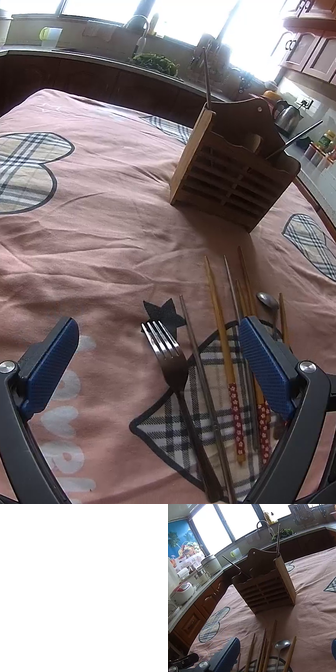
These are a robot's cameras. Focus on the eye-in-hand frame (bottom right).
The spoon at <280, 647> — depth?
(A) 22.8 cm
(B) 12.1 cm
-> A
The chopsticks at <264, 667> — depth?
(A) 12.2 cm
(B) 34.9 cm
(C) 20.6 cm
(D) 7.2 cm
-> C
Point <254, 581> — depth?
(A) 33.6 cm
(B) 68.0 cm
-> A
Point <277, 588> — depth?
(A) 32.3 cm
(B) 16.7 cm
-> A
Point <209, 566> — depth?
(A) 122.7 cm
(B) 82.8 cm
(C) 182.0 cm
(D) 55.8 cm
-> C
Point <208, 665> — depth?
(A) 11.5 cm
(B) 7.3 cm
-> B
